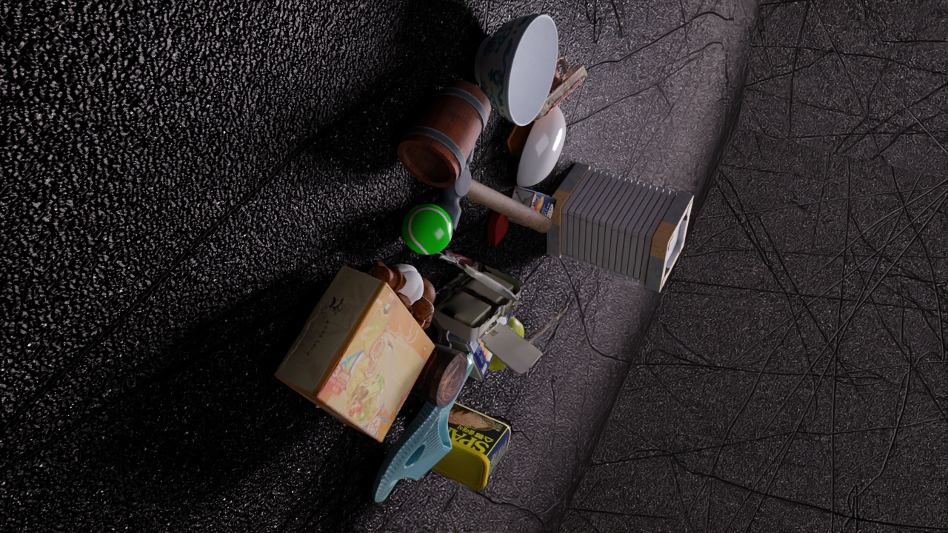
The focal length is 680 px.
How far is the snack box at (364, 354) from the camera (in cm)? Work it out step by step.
Opposite edges: (391, 288), (319, 407)
True span ≈ 16.6 cm
Span in pixels = sqrt((391 - 319)^2 + (407 - 288)^2) = 139 px
Depth = focal length * true span / span in pixels = 680 * 16.6 / 139 = 81.2 cm
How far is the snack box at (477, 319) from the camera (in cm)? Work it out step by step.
Opposite edges: (509, 277), (473, 367)
True span ≈ 16.6 cm
Span in pixels = sqrt((509 - 473)^2 + (367 - 277)^2) = 97 px
Depth = focal length * true span / span in pixels = 680 * 16.6 / 97 = 116.4 cm
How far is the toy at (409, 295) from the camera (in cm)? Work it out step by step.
Opposite edges: (374, 262), (432, 321)
True span ≈ 10.3 cm
Span in pixels = sqrt((432 - 374)^2 + (321 - 262)^2) = 83 px
Depth = focal length * true span / span in pixels = 680 * 10.3 / 83 = 84.4 cm
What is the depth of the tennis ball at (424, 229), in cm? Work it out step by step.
Opposite edges: (402, 229), (453, 229)
True span ≈ 6.6 cm
Span in pixels = 453 - 402 = 51 px
Depth = focal length * true span / span in pixels = 680 * 6.6 / 51 = 88.0 cm
